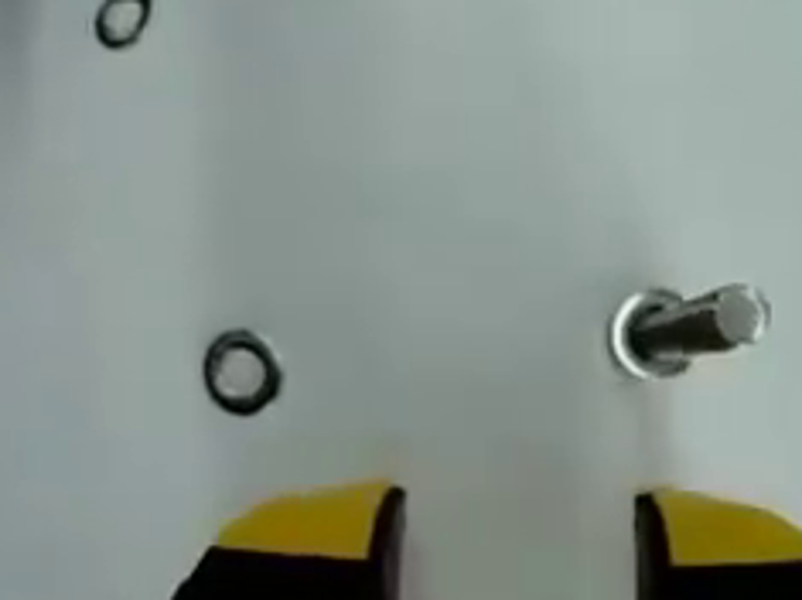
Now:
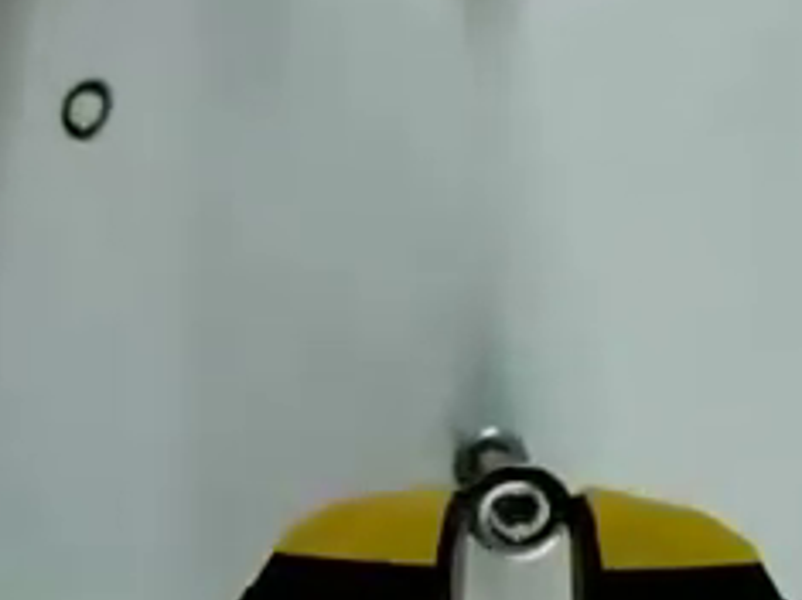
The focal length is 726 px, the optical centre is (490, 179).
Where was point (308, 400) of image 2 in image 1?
[409, 292]
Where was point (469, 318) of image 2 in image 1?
[588, 171]
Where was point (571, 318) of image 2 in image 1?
[704, 160]
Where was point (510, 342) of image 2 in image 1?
[640, 194]
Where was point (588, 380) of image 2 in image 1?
[735, 228]
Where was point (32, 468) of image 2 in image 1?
[79, 430]
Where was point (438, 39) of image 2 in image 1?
out of view
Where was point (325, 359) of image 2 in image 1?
[425, 240]
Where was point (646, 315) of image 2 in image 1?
[785, 149]
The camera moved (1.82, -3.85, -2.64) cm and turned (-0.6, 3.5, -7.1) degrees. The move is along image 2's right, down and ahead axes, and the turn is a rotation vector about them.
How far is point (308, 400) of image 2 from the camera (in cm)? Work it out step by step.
Match in image 1: (409, 292)
Lens distortion: too large to triangulate
Depth by eye ≈ 18.3 cm
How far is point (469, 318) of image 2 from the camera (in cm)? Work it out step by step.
Match in image 1: (588, 171)
Lens distortion: small
Corrected for the turn = (588, 171) rotated by (0.6, -3.5, 7.1) degrees = (544, 173)
Disparity in y = 173 - 318 = -145 px
Pixels from centre = 173 - 179 = -6 px
Depth = (focal length · move down - pixels from centre · move ahead) / disparity = (726 · (-3.85) - (-6) · (-2.64)) / (-145) = (-2795.1 - 15.84) / (-145) = -2810.94 / (-145) = 19.4 cm
